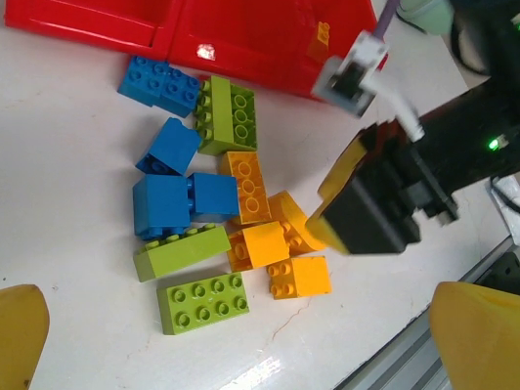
If a vertical crop line were drawn between the blue brick at <170, 153> and the small yellow block at <296, 278>, which side, right or left, should you keep to retain the small yellow block at <296, 278>?
right

Assuming grippers parked at each side edge of the image and the closer one picks things up, will the right gripper pick up the blue brick at <170, 153>?
no

If detections are sorted by top-left-origin y in descending order, which comes first, the small yellow block at <296, 278> or the blue brick at <170, 153>?
the small yellow block

